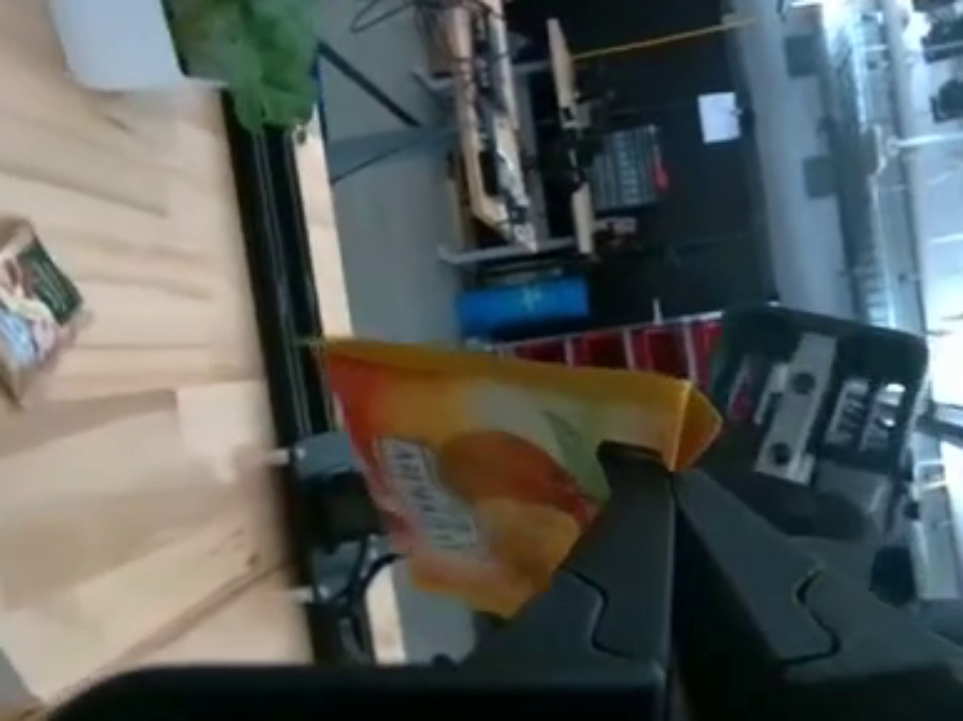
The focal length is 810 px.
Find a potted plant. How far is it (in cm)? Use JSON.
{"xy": [185, 13], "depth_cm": 43.0}
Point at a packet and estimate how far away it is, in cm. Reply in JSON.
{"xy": [21, 313], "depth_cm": 38.6}
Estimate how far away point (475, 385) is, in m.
0.13
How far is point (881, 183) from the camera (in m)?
4.13
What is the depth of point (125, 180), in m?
0.49
